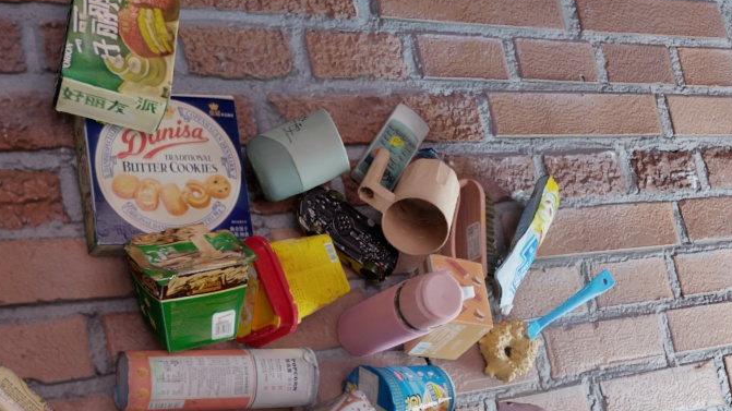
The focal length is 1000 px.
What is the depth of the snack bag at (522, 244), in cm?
134.3
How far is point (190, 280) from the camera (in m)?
1.02
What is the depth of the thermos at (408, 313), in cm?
116.7
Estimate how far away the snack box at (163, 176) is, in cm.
113.8
